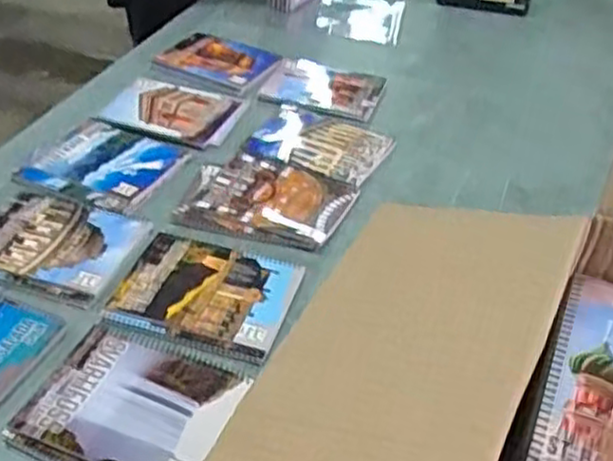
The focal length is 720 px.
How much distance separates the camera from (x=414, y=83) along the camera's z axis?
4.731ft

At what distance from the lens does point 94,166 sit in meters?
1.110

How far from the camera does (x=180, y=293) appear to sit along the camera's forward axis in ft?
2.886

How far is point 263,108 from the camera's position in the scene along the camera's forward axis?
1272 mm

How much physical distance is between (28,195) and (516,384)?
2.703 ft

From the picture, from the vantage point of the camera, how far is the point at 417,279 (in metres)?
0.507

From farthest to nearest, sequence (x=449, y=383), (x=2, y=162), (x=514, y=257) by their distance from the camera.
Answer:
(x=2, y=162) → (x=514, y=257) → (x=449, y=383)

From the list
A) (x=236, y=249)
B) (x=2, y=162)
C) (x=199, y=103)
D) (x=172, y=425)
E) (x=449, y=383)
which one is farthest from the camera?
(x=199, y=103)

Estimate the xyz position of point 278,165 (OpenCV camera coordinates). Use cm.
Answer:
(-4.3, -10.0, 111.8)

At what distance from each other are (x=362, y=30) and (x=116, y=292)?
3.345 ft

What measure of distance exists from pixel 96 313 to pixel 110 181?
0.291 m

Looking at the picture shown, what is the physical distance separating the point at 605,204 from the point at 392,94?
0.879m

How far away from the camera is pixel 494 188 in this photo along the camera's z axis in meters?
1.130

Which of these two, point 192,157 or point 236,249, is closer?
point 236,249

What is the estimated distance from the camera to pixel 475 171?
3.812 ft

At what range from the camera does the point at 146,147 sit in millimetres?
1161

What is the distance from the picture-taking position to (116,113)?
4.052 ft

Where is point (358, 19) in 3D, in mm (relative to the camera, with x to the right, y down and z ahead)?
(123, -502, 1712)

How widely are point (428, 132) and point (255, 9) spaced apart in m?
0.684

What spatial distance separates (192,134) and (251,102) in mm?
156

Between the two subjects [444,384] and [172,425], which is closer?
[444,384]

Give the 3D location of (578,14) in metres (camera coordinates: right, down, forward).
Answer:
(0.672, -0.532, 1.771)

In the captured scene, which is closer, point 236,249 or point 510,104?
point 236,249
